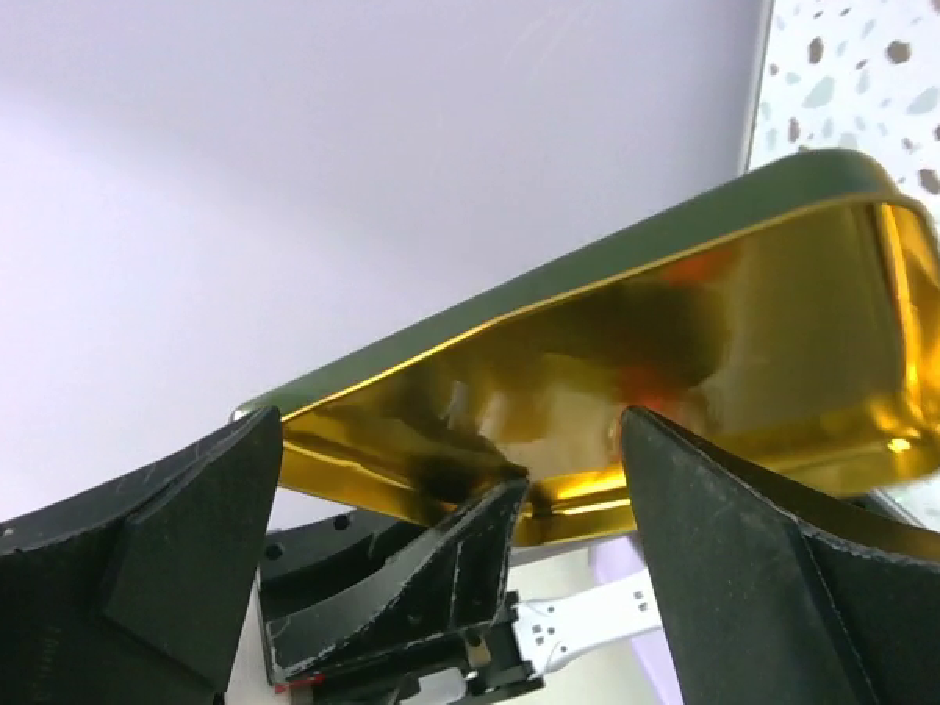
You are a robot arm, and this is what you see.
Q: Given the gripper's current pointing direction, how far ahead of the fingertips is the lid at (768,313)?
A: Something like 22 millimetres.
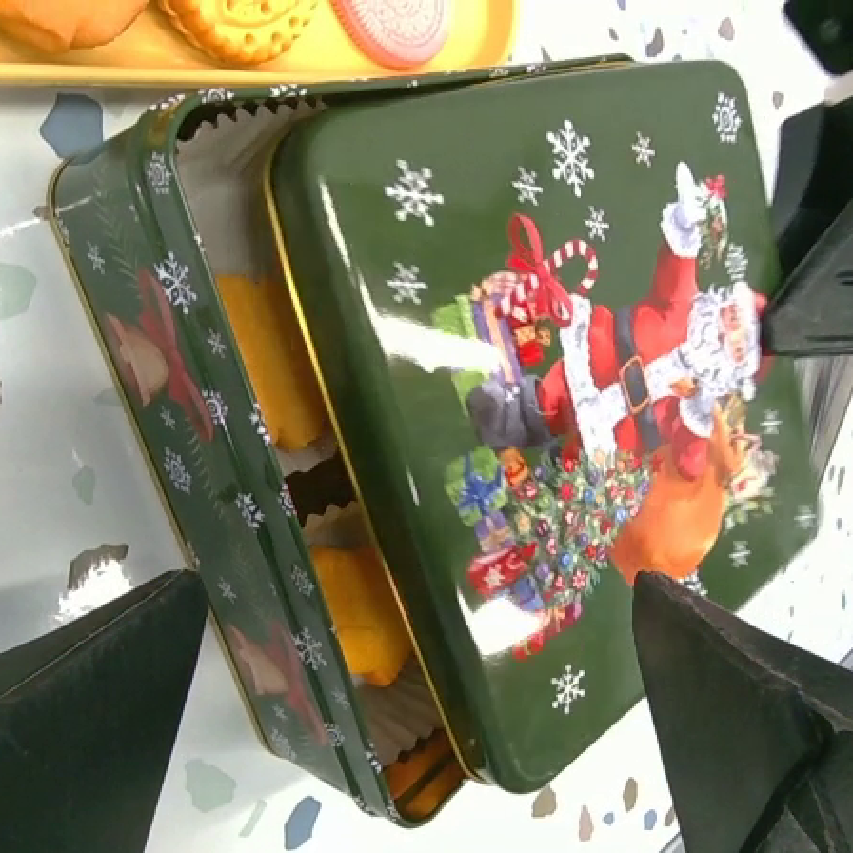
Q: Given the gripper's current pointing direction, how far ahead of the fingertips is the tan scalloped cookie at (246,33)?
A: Something like 111 millimetres.
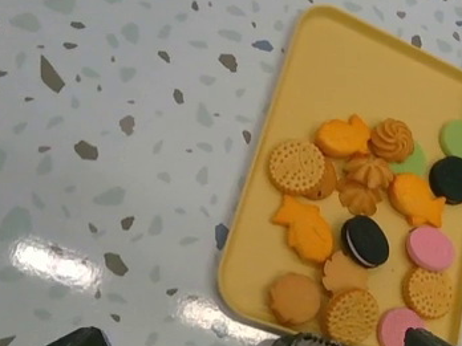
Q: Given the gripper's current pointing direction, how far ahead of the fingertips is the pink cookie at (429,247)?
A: Something like 226 millimetres.
